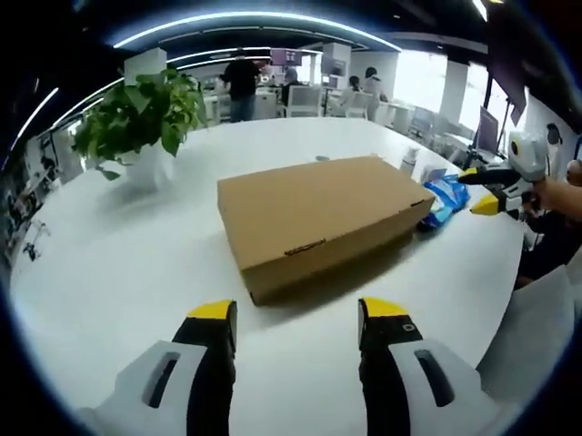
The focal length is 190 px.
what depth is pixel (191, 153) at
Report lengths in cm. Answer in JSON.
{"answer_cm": 57.4}
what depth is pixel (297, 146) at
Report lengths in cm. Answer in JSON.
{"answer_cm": 61.1}
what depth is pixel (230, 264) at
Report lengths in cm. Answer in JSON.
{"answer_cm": 25.3}
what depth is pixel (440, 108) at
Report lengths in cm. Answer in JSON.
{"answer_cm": 320.4}
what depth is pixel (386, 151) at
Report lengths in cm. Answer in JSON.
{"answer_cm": 65.3}
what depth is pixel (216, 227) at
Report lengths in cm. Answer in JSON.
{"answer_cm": 30.8}
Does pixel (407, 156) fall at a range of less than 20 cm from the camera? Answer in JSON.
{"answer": false}
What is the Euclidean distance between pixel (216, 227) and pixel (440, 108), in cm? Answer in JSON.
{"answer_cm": 539.2}
